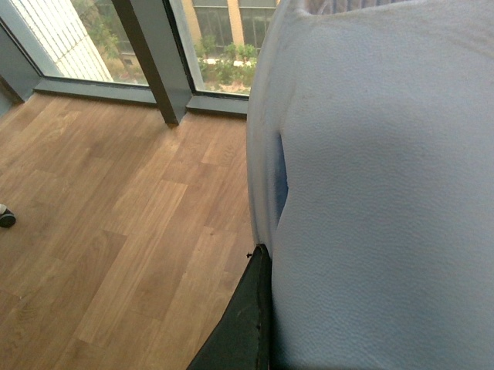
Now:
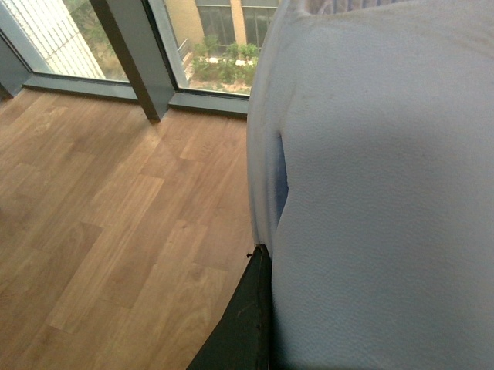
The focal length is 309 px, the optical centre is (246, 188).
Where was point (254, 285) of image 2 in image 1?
on the gripper
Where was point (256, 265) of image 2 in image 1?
on the gripper
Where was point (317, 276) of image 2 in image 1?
moved
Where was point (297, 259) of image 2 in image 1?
moved
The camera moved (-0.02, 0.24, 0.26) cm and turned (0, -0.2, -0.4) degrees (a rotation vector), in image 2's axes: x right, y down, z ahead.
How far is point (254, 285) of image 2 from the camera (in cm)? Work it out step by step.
In image 1: it moves with the camera, so can't triangulate
Depth ~ 7.1 cm
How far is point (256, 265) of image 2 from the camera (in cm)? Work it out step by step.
In image 1: it moves with the camera, so can't triangulate
Depth ~ 7.6 cm
